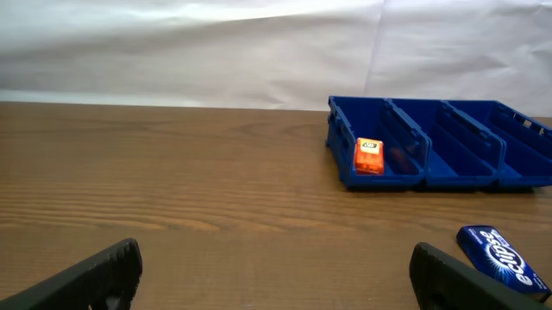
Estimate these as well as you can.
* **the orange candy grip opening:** 39 millimeters
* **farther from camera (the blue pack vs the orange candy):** the orange candy
